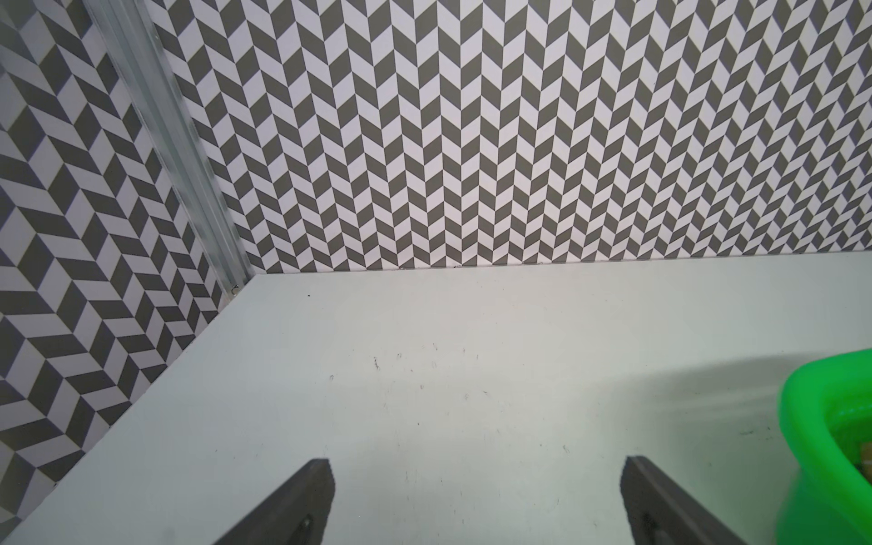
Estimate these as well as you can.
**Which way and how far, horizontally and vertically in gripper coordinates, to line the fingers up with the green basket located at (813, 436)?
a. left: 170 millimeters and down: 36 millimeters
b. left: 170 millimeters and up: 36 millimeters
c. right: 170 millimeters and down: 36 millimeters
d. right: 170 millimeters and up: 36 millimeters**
c. right: 170 millimeters and down: 36 millimeters

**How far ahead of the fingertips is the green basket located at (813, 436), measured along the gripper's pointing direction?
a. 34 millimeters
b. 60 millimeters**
a. 34 millimeters

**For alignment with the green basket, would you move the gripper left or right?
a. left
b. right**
b. right

